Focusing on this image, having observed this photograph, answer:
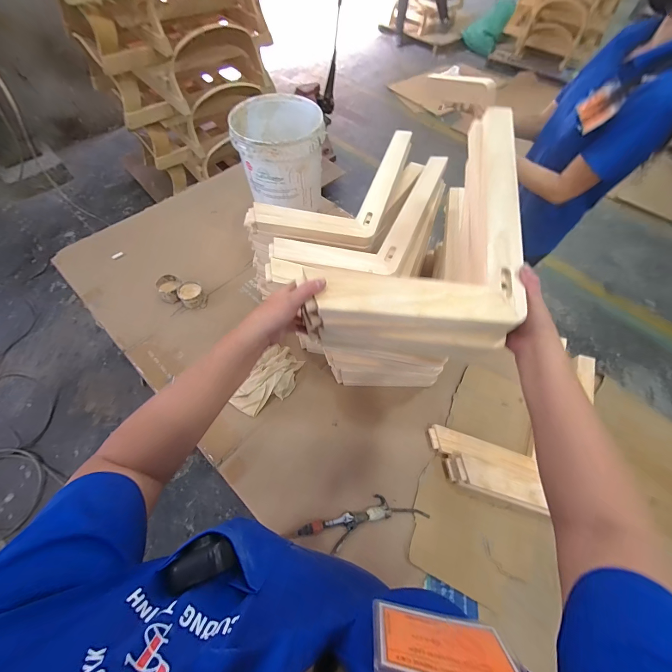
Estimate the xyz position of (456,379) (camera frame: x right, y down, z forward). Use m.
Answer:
(0.367, 0.132, 0.899)

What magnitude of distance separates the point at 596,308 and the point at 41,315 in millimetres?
3391

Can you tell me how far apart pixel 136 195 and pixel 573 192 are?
2.50 meters

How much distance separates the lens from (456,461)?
760mm

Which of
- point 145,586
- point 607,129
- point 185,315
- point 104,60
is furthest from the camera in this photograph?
point 104,60

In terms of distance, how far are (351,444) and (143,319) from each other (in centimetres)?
81.7

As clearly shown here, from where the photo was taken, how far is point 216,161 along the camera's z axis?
1.92 m

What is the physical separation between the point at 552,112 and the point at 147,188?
7.557 ft

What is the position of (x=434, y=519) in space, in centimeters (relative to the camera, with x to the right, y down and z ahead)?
(24.9, 46.4, 74.6)

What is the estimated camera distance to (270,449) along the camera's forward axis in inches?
32.55

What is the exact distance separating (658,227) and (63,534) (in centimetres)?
304.2

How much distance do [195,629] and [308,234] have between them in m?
0.66

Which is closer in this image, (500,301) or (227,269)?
(500,301)

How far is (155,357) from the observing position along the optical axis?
95.4cm

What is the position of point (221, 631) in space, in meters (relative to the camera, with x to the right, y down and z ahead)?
(-0.077, 0.199, 0.199)

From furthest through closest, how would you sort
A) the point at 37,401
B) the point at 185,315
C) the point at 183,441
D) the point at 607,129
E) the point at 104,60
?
the point at 37,401 > the point at 104,60 > the point at 185,315 > the point at 607,129 > the point at 183,441

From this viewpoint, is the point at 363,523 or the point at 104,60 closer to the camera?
the point at 363,523

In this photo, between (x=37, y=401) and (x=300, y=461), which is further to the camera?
(x=37, y=401)

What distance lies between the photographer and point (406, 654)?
0.20m

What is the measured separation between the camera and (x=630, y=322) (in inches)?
67.02

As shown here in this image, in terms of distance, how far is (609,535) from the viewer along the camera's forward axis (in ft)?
0.96

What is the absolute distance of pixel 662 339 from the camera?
1700mm

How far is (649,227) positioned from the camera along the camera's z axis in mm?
1991
